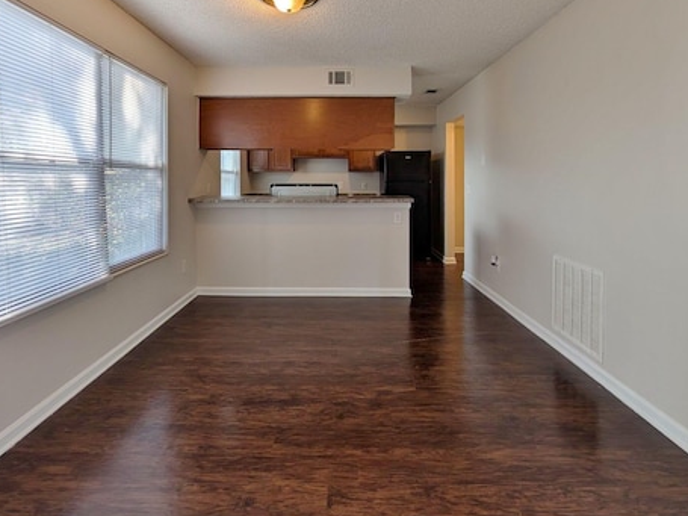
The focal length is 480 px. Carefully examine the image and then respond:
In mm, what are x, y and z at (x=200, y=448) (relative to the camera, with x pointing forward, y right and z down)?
(2113, -627, 830)

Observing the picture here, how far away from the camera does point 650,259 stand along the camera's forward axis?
2.32m

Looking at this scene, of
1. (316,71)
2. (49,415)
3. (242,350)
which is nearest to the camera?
(49,415)

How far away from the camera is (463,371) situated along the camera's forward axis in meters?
2.99

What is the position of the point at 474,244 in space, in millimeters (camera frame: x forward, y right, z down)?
(5523, 1500, -162)

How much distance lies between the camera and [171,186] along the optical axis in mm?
4155

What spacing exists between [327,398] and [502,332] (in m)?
1.79

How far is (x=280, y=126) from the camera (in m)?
4.86

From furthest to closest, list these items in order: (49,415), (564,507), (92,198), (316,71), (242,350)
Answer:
(316,71) → (242,350) → (92,198) → (49,415) → (564,507)

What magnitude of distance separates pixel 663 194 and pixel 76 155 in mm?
2993

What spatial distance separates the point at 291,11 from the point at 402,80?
6.50ft

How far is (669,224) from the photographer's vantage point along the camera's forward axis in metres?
2.18

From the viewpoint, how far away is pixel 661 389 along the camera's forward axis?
228 centimetres

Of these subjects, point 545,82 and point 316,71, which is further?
point 316,71

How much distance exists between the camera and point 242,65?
4604 mm

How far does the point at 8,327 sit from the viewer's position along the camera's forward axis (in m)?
2.12

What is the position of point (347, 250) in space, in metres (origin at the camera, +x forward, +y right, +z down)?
(5.04, 0.03, -0.08)

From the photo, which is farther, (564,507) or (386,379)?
(386,379)

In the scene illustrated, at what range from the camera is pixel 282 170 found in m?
7.04

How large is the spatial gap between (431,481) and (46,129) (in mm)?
2380

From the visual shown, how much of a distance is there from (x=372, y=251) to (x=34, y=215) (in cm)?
330

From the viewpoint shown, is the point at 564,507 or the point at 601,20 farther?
the point at 601,20

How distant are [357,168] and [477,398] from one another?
5.23 meters
